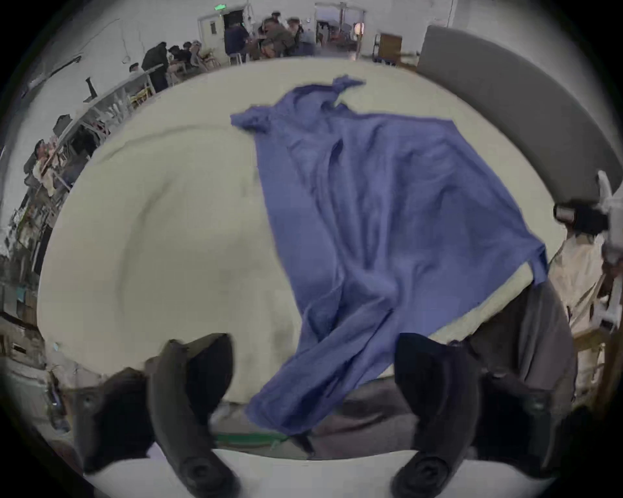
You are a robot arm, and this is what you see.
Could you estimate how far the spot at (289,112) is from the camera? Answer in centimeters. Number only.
29.1
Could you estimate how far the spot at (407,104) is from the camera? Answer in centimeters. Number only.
35.2
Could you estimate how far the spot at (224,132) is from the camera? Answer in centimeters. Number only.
25.3
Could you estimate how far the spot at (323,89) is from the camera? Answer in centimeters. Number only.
33.4
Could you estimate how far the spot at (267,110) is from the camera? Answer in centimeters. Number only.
28.8
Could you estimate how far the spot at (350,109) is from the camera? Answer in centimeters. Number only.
29.9
